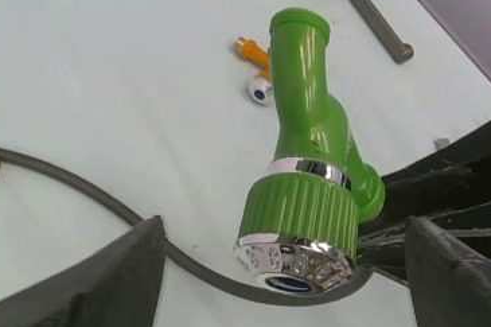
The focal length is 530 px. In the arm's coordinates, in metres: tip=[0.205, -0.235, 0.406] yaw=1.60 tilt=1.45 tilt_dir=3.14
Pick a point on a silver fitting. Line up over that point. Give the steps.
Silver fitting: pixel (293, 265)
Spot straight below the gripper: (274, 246)
Offset right in the picture ≈ 0.009 m
Offset up in the picture ≈ -0.003 m
Picture right, in the arm's axes = (cos(yaw), sin(yaw)) = (cos(1.60), sin(1.60)) = (-0.029, 1.000)
Picture up, in the arm's axes = (-sin(yaw), cos(yaw)) = (-1.000, -0.029)
Move = offset right × picture right + offset up × picture up = 0.009 × (-0.029, 1.000) + (-0.003) × (-1.000, -0.029) = (0.003, 0.009) m
New position = tip + move = (0.205, -0.235) + (0.003, 0.009) = (0.208, -0.226) m
Distance to move = √(0.003² + 0.009²) = 0.009 m
Lined up before the move (within 0.02 m)? 0.009 < 0.02, so yes
